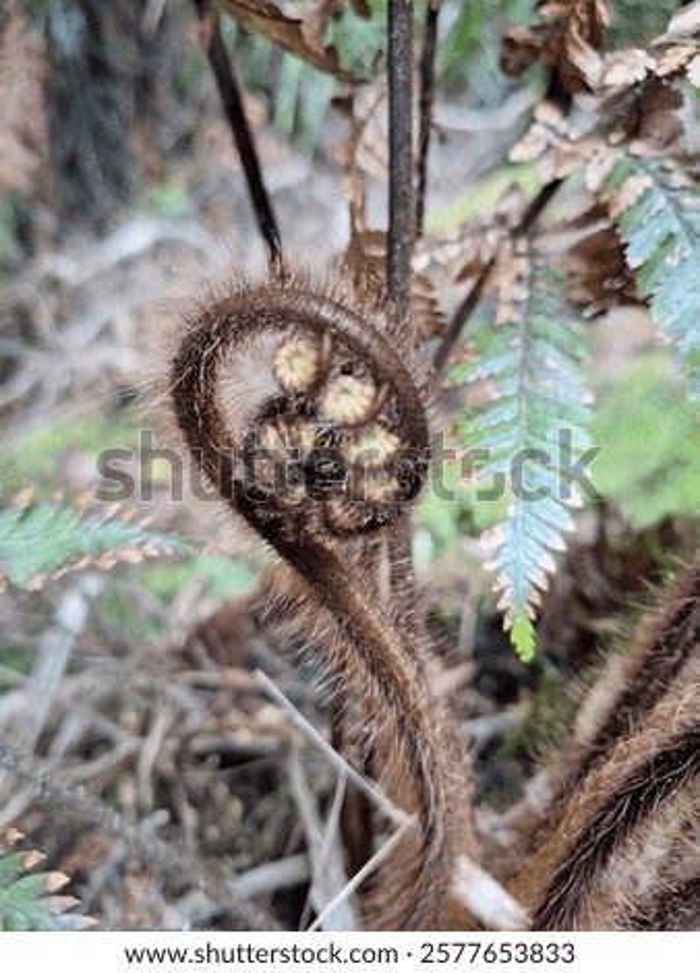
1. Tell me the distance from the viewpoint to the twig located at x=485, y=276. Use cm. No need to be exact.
43 centimetres
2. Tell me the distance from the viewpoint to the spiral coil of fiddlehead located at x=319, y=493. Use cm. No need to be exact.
35 centimetres
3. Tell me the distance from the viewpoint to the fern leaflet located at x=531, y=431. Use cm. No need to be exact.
40 centimetres
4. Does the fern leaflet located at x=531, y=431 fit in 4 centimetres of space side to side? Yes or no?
yes
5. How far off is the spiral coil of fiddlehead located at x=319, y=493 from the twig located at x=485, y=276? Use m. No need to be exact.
0.10 metres
